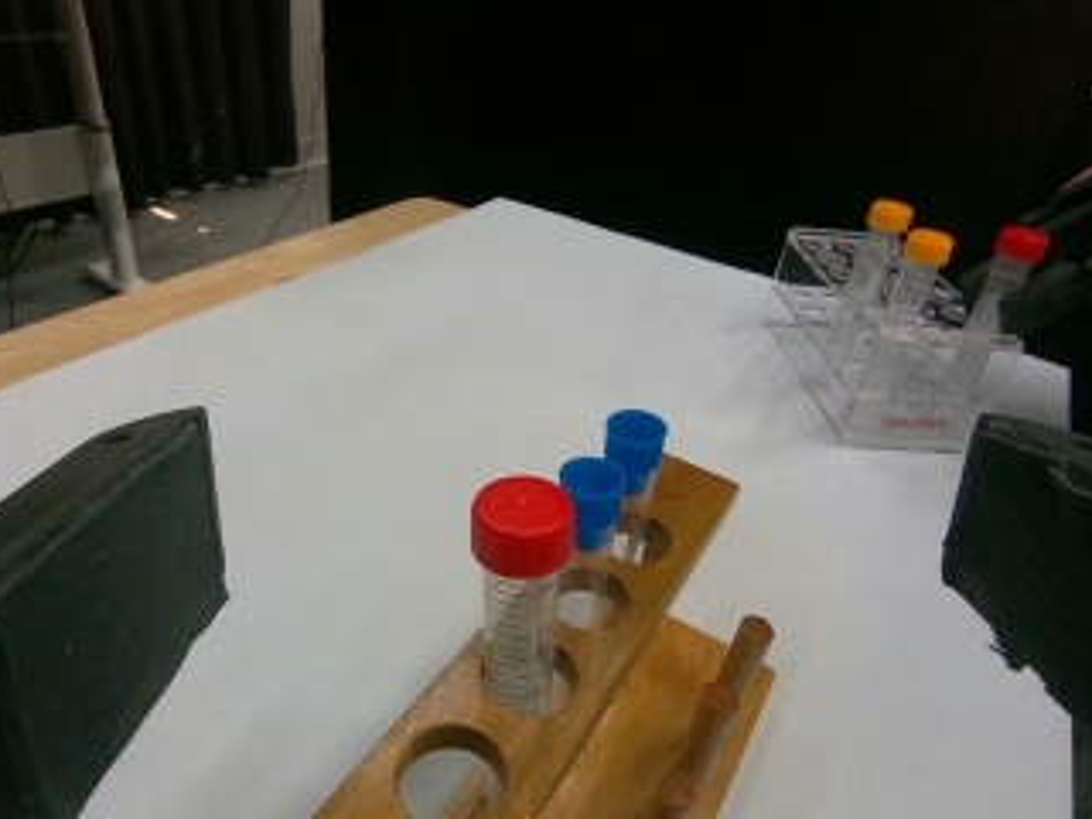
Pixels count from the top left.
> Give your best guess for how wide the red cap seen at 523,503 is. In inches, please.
Approx. 0.8 inches
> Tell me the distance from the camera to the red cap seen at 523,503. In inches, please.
Approx. 6.0 inches
